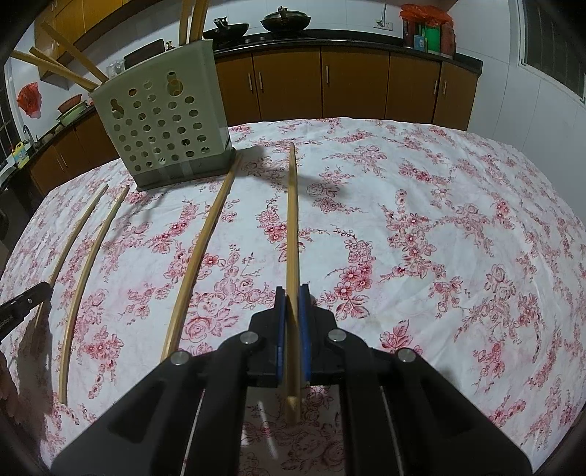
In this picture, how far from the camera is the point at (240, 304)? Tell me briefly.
132 mm from the camera.
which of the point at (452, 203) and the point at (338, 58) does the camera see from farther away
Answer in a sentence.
The point at (338, 58) is further away.
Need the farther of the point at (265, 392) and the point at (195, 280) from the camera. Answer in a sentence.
That would be the point at (195, 280).
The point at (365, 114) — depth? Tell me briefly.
1221 mm, roughly.
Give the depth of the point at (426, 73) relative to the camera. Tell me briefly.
Estimated at 936 mm.
